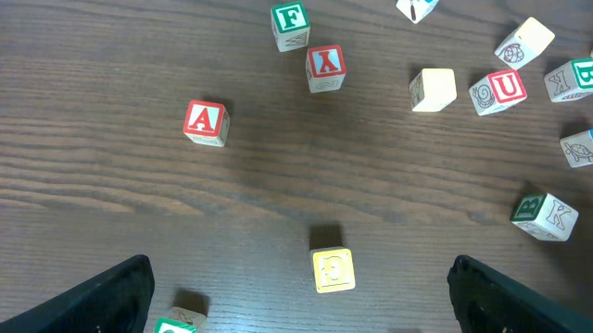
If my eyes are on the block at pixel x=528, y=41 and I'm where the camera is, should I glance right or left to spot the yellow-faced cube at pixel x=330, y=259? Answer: left
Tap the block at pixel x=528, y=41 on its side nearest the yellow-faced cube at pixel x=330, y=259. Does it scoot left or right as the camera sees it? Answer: right
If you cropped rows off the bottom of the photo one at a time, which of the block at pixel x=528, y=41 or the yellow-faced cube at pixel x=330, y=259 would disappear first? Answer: the yellow-faced cube
